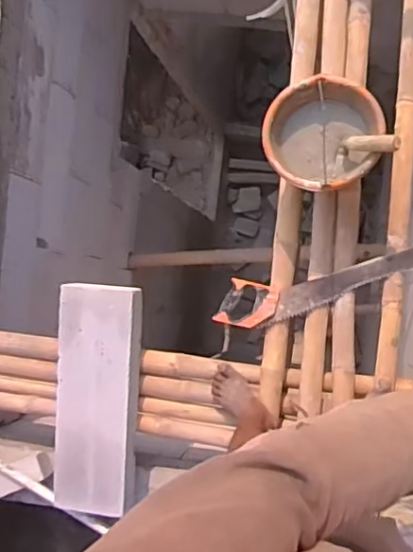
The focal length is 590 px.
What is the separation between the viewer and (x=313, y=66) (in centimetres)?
147.6

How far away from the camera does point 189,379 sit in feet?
5.061

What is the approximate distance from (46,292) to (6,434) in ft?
1.772

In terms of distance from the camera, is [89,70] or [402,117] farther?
[89,70]

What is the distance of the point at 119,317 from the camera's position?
1.470 m

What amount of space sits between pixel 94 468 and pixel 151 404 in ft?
0.692

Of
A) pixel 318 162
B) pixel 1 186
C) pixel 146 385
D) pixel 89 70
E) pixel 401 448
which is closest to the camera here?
pixel 401 448

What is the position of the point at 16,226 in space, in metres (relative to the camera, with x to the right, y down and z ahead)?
(-0.610, -0.157, 1.940)

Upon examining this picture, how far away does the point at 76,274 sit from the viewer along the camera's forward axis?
238.5 centimetres

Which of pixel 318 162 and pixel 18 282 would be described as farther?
pixel 18 282

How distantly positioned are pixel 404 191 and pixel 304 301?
351mm

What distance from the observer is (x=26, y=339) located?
1.705 metres

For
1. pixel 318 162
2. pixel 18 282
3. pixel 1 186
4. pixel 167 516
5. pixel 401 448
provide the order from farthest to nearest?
pixel 18 282
pixel 1 186
pixel 318 162
pixel 401 448
pixel 167 516

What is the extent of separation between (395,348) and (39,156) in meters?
1.313

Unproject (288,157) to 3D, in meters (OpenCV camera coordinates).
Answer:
(0.184, -0.263, 1.320)

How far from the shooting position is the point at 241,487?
0.393 m

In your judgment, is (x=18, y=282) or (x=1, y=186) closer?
(x=1, y=186)

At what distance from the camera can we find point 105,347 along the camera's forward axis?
4.877 feet

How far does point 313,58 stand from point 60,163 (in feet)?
3.371

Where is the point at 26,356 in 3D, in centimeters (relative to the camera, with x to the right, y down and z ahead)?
(-50.9, 22.9, 170.0)

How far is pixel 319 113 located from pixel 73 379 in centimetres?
88.1

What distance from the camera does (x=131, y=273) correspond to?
2.881m

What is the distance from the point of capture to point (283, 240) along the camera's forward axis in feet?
4.656
